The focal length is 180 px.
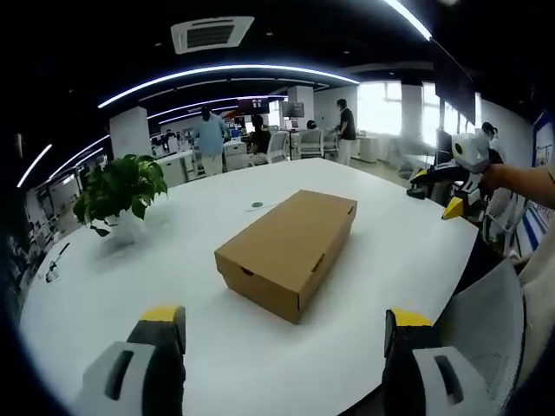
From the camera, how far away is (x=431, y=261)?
0.339 meters

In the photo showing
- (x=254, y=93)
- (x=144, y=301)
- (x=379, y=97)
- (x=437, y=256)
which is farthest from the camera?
(x=254, y=93)

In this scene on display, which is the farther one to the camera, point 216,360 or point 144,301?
point 144,301

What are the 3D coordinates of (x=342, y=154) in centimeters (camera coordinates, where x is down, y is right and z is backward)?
(-146.7, 115.6, -341.6)

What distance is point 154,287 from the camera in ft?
1.038

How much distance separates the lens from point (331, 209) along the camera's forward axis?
0.384 metres

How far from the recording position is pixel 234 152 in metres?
2.795

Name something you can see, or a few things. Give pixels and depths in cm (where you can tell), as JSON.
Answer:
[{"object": "closed brown cardboard shoe box", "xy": [287, 250], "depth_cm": 27.7}, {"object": "round white table", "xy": [174, 261], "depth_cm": 39.3}, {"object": "leafy green potted plant", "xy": [120, 191]}]

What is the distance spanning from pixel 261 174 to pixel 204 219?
48.9 cm

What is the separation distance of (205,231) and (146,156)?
36.0 centimetres

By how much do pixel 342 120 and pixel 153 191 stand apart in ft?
11.492

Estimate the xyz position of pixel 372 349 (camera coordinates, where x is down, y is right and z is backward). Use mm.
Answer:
(183, 127, -203)

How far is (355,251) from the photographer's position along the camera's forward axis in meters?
0.399

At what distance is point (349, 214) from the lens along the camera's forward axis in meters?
0.372

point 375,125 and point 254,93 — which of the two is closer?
point 375,125

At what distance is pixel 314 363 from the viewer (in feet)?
0.655

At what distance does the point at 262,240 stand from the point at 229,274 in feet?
0.261

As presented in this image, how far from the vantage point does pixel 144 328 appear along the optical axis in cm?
6.4
